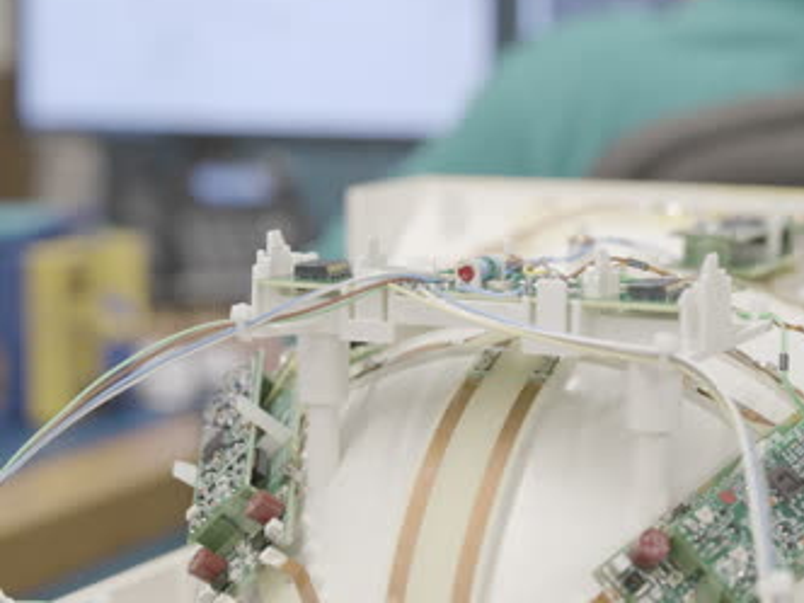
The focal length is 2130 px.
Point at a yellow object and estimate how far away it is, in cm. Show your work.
Location: (78, 313)
Edges: (32, 422), (115, 231)
Apparent span = sqrt((115 - 32)^2 + (422 - 231)^2) = 208 px
Actual span: about 22.0 cm
Distance from the camera = focal length * actual span / apparent span = 2130 * 22.0 / 208 = 225.3 cm
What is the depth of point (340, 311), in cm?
120.9
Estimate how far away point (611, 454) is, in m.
1.204
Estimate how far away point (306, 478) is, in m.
1.223
